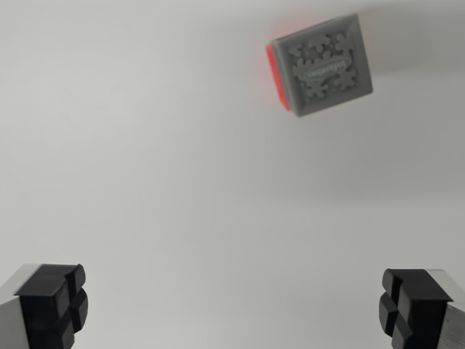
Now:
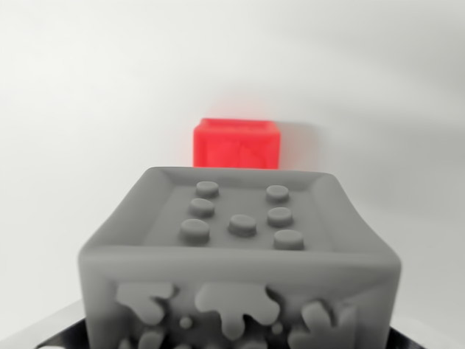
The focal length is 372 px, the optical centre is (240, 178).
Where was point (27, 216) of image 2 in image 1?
[162, 169]
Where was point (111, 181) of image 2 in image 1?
[213, 121]
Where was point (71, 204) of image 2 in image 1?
[190, 148]
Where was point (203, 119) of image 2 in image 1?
[267, 46]
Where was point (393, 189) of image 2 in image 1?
[433, 46]
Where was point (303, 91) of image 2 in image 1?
out of view
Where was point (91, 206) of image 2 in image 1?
[204, 145]
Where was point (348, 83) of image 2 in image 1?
out of view
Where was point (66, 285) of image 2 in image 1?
[205, 213]
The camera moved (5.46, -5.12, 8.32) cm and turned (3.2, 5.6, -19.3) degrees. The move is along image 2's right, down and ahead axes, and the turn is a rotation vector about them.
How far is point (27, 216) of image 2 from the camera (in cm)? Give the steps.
Same point in image 1: (162, 169)
Lens distortion: small
Corrected for the turn = (162, 169) rotated by (-3.2, -5.6, 19.3) degrees = (128, 157)
Parallax in x = 128 - 27 = 101 px
Pixels from centre = 128 - 240 = -112 px
Depth = (focal length × move right - pixels from centre × move ahead) / parallax = (372 × 5.46 - (-112) × 8.32) / 101 = (2031.12 - (-931.84)) / 101 = 2962.96 / 101 = 29.3 cm
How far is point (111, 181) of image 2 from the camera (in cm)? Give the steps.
Same point in image 1: (213, 121)
Lens distortion: small
Corrected for the turn = (213, 121) rotated by (-3.2, -5.6, 19.3) degrees = (194, 130)
Parallax in x = 194 - 111 = 83 px
Pixels from centre = 194 - 240 = -46 px
Depth = (focal length × move right - pixels from centre × move ahead) / parallax = (372 × 5.46 - (-46) × 8.32) / 83 = (2031.12 - (-382.72)) / 83 = 2413.84 / 83 = 29.1 cm
